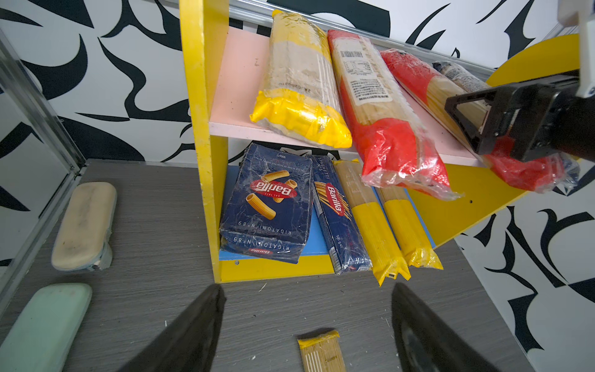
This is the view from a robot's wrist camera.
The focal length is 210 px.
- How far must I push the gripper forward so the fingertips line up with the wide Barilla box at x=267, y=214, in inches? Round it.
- Around 9 inches
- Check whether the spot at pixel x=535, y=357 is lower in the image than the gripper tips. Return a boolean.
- True
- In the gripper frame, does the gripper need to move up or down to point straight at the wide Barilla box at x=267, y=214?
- Down
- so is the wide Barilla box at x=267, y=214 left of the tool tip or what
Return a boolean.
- True
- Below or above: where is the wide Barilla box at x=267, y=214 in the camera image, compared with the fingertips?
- Above
